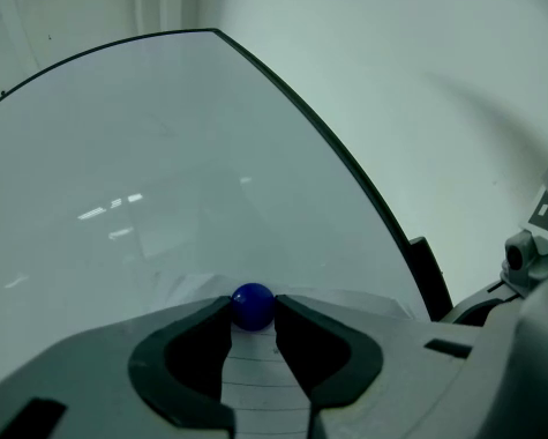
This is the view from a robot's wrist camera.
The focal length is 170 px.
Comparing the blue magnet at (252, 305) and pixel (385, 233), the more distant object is pixel (385, 233).
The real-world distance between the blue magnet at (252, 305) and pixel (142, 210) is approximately 10.0 centimeters.
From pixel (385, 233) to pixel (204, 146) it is 19.7 centimeters.
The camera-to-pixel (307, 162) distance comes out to 16.8 centimeters.
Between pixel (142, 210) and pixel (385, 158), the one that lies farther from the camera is pixel (385, 158).
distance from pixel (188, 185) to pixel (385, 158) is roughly 22.3 centimeters
